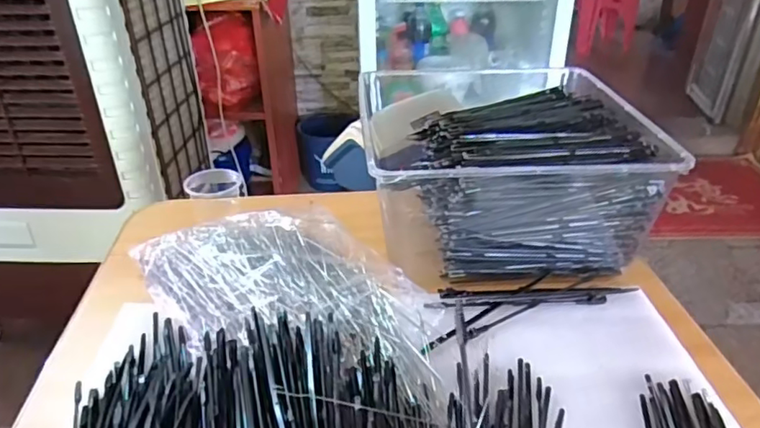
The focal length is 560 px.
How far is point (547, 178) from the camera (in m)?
0.57
